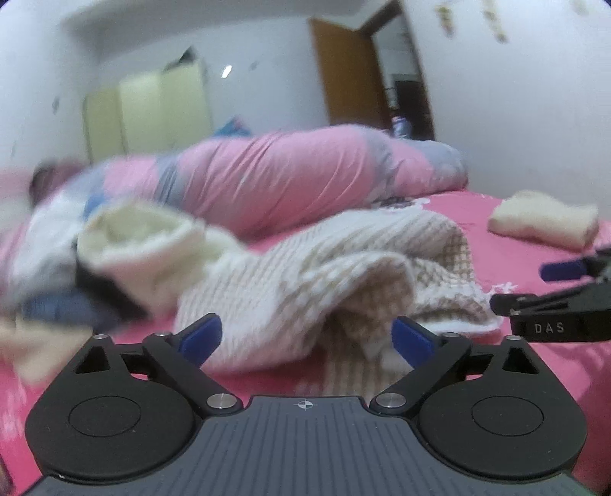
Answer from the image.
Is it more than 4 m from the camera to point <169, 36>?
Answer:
Nope
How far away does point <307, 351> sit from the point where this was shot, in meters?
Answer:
0.233 m
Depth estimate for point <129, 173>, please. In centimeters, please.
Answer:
63.7 cm
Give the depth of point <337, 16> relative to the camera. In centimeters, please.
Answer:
222.8 cm
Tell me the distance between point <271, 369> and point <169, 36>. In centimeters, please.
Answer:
303.1 cm
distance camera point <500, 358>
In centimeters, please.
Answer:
7.3 cm
